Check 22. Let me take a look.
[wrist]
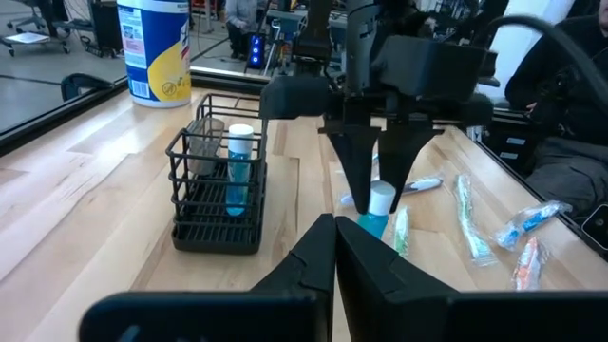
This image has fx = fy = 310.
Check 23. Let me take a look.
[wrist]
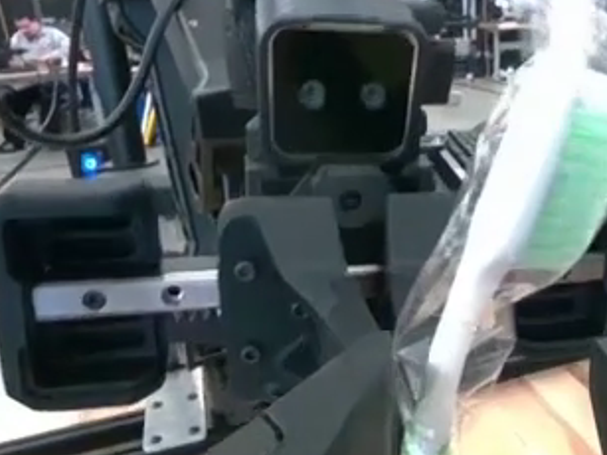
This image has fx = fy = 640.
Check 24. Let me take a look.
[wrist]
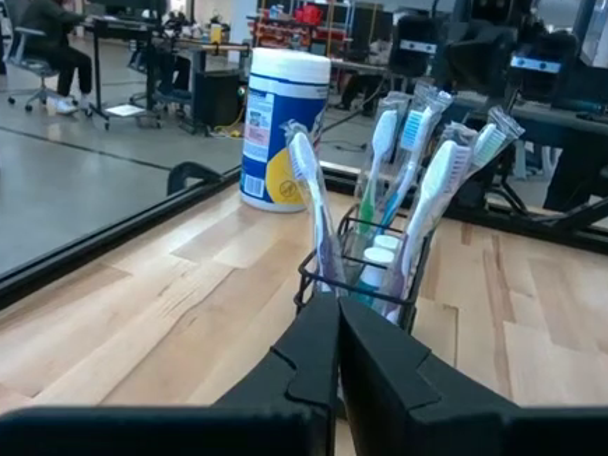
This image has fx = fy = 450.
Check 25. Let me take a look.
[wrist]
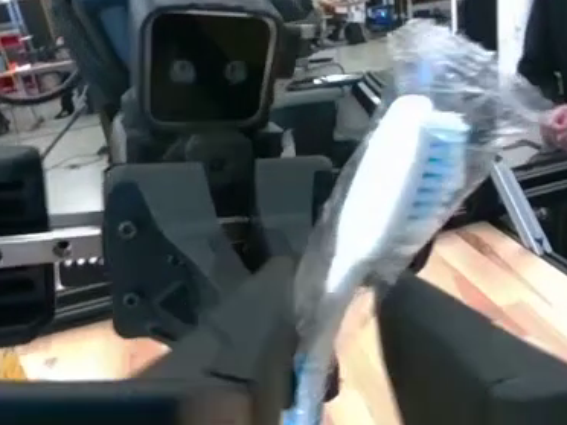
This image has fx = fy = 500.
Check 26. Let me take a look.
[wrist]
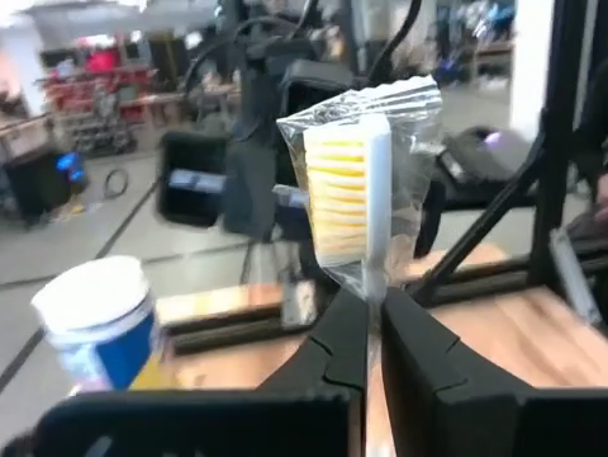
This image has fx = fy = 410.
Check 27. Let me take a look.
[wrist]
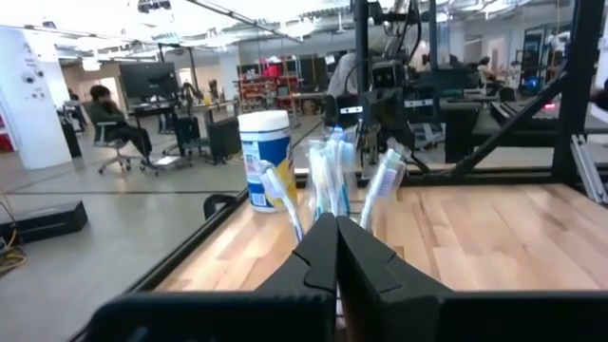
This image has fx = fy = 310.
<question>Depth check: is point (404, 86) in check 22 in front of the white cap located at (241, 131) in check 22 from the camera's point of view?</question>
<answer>Yes</answer>
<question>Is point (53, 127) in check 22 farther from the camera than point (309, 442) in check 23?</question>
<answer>Yes</answer>
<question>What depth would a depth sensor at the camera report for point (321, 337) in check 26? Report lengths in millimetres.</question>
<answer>76 millimeters</answer>
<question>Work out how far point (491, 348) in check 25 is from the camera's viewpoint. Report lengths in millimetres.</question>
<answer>67 millimeters</answer>
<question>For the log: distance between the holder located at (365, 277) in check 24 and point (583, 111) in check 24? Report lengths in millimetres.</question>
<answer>1186 millimeters</answer>
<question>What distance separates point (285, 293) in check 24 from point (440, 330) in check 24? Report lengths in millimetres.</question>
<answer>169 millimeters</answer>
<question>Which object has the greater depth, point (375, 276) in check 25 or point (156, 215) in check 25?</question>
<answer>Point (156, 215) in check 25</answer>
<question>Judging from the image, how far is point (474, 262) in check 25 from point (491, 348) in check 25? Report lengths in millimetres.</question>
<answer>647 millimeters</answer>
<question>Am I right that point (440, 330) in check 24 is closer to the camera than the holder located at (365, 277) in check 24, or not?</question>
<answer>No</answer>
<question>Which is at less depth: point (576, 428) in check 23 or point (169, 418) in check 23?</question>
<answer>Point (576, 428) in check 23</answer>
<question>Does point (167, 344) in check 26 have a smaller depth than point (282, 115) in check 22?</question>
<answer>No</answer>
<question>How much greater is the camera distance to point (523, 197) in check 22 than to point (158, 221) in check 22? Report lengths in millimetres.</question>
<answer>159 millimeters</answer>
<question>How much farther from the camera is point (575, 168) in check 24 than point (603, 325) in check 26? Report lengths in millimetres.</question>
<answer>471 millimeters</answer>
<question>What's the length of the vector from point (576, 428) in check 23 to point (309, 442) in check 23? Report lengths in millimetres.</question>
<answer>566 millimeters</answer>
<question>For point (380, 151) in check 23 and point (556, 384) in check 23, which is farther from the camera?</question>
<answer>Point (556, 384) in check 23</answer>
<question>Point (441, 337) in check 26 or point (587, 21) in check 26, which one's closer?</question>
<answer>Point (441, 337) in check 26</answer>
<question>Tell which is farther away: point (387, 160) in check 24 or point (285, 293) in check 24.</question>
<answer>Point (285, 293) in check 24</answer>
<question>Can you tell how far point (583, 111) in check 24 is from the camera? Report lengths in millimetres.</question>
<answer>1219 millimeters</answer>
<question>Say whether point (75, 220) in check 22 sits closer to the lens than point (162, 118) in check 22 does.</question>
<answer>Yes</answer>
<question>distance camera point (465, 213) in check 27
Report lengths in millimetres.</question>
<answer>653 millimeters</answer>
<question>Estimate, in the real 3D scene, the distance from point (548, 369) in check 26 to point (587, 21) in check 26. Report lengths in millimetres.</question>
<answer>480 millimeters</answer>
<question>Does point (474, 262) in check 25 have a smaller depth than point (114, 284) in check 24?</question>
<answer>No</answer>
